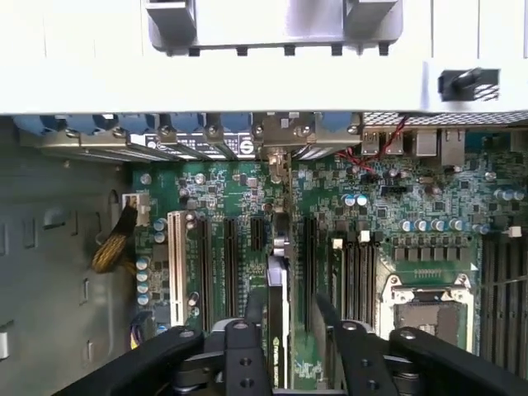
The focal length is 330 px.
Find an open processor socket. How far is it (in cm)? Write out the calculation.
Position in the image: (425, 309)
Edges: (380, 309), (473, 312)
Size in the image = √((473 - 380)² + (312 - 309)²) = 93 px
Actual size ≈ 7.6 cm
Distance = focal length · actual size / size in the image = 330 · 7.6 / 93 = 27.0 cm
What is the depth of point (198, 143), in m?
0.151
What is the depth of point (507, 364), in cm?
26.0
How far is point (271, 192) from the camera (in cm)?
25.2
